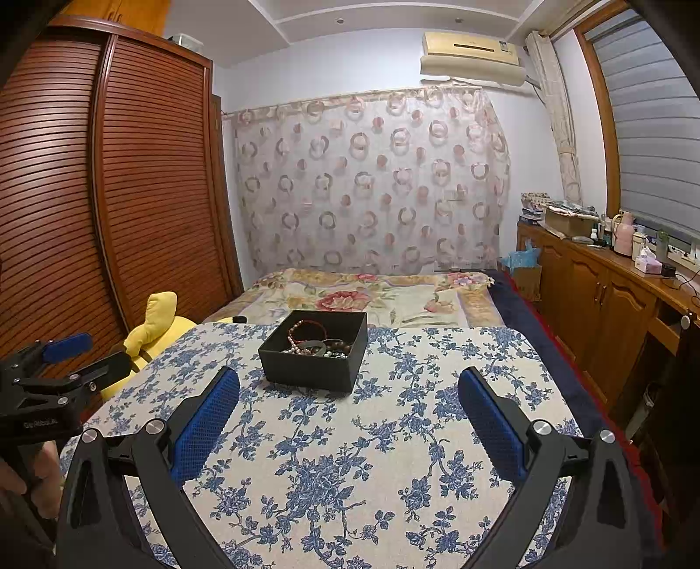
> Need to know if the beads located at <319, 343> is further from the camera than the spot at <453, 298>.
No
> Would you say the spot at <328, 279> lies more than 0.63 m from where the camera is?
Yes
> distance camera the spot at <372, 67>
1.60 m
